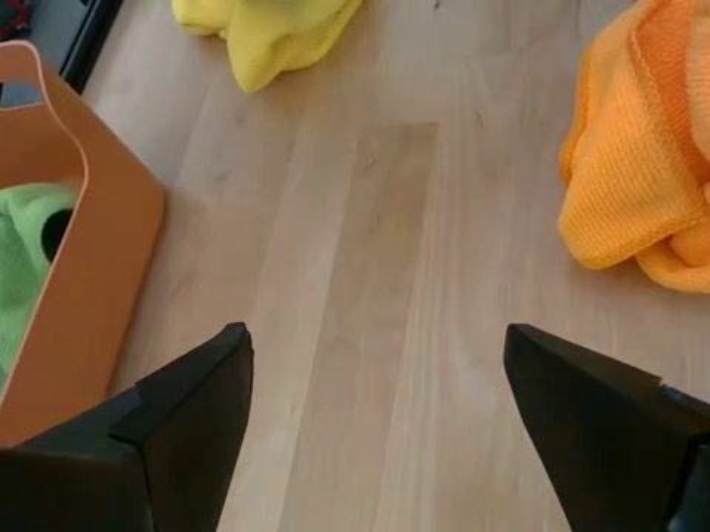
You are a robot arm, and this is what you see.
The horizontal offset in the image from the tool tip to the yellow towel at <280, 34> is 45 millimeters left.
Measured from the fingertips, the orange towel at <684, 147> is 138 millimeters away.
The approach depth from the fingertips to the yellow towel at <280, 34> is about 230 millimeters.
In the wrist camera image, pointing straight at the yellow towel at <280, 34> requires the gripper to move up.
